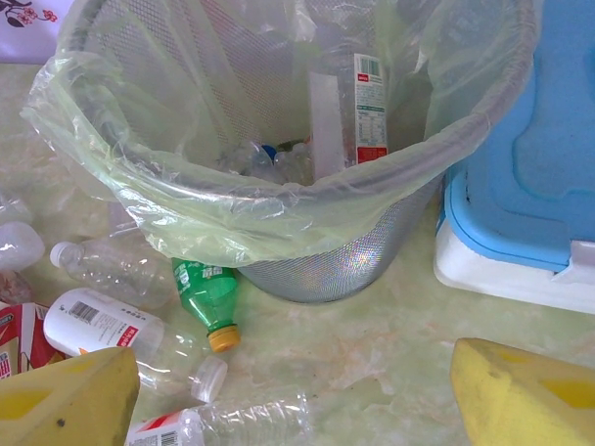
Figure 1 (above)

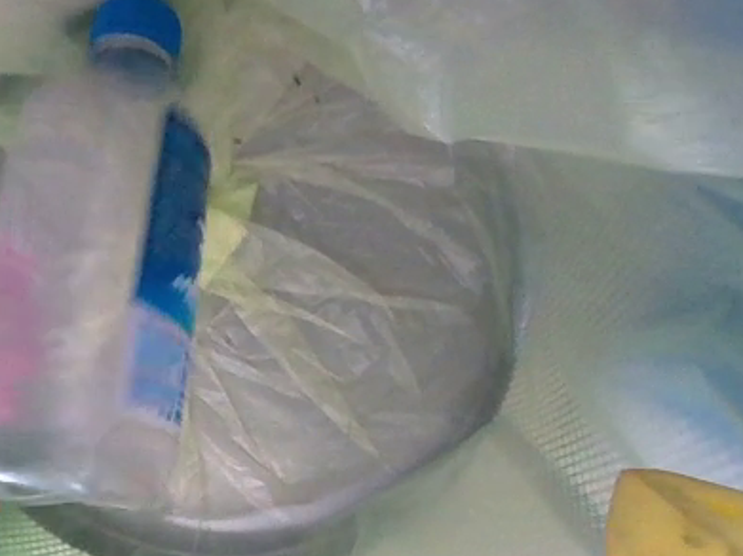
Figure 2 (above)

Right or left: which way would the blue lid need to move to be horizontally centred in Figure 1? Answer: left
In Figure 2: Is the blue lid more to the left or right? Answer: left
